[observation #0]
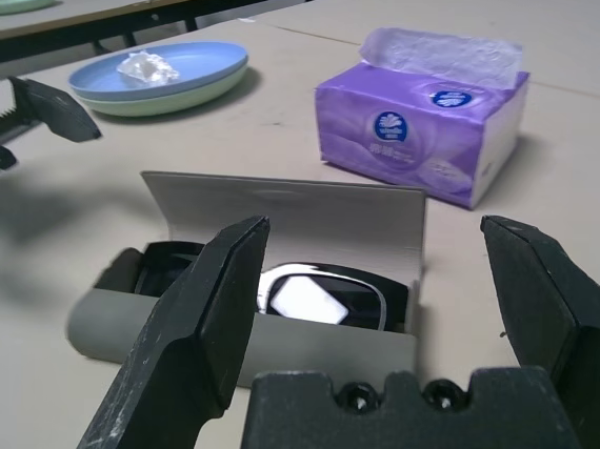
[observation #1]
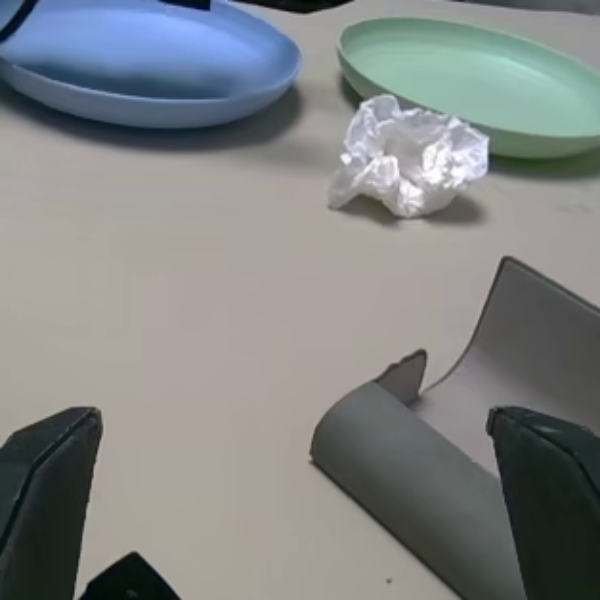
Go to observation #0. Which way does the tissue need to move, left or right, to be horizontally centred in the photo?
right
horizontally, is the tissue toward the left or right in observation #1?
right
